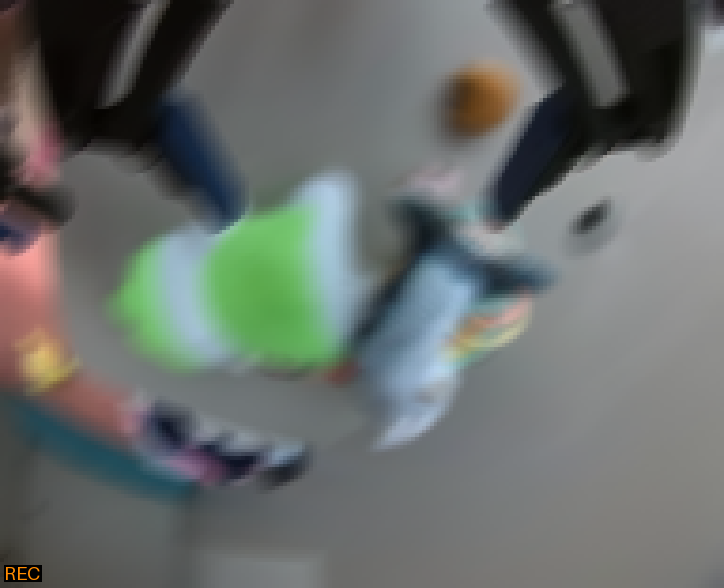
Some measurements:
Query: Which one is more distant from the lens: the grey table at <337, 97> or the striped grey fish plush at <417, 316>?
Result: grey table
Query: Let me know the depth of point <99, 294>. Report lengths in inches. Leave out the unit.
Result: 9.7
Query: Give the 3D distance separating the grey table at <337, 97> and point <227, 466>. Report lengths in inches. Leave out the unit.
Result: 29.4
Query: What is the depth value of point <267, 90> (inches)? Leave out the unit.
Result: 6.3
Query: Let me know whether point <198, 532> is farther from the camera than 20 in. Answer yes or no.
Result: Yes
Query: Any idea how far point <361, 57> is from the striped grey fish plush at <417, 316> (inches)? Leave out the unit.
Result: 6.3
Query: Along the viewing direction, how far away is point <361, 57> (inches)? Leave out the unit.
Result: 5.9
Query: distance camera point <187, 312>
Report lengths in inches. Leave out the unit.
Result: 6.5
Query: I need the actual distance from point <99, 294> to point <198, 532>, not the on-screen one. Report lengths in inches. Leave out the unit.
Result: 62.0
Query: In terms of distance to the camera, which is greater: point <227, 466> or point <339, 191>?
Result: point <227, 466>
